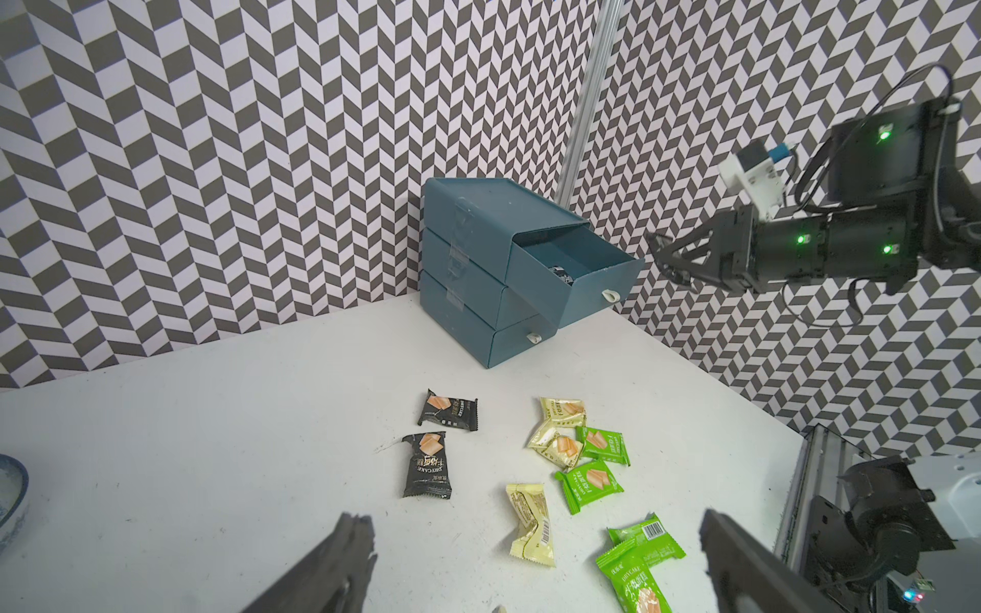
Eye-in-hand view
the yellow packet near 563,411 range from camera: 53 centimetres
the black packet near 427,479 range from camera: 39 centimetres
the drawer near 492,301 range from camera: 52 centimetres
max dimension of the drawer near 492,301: 21 centimetres
